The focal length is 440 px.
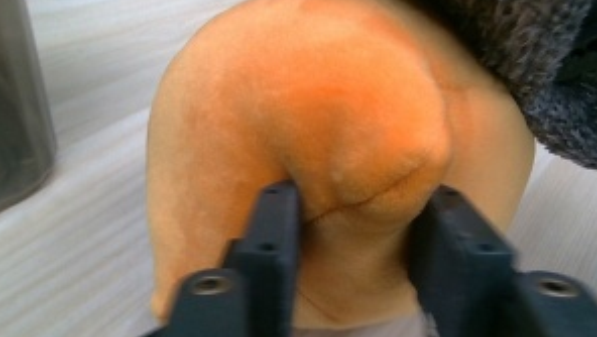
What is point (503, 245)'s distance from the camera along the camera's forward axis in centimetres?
7.4

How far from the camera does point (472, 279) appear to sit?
0.238 feet

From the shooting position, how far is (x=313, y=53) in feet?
0.297

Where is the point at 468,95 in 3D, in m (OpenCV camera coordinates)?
(0.044, -0.019, 0.112)

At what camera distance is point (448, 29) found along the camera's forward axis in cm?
11.7

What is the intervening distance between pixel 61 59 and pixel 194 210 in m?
0.197

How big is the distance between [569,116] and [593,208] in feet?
0.490

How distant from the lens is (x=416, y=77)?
0.291 ft

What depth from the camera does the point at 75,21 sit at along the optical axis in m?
0.288

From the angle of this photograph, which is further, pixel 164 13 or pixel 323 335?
pixel 164 13

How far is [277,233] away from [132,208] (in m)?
0.132

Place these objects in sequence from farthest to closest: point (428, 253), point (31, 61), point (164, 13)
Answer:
point (164, 13) > point (31, 61) > point (428, 253)

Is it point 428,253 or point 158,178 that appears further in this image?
point 158,178

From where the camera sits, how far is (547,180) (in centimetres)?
25.0

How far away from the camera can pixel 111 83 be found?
251 mm

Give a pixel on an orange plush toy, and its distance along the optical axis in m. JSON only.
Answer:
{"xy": [317, 114], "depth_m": 0.089}

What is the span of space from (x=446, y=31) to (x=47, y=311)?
6.33 inches

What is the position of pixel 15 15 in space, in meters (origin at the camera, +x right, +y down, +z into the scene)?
(-0.091, -0.049, 0.148)
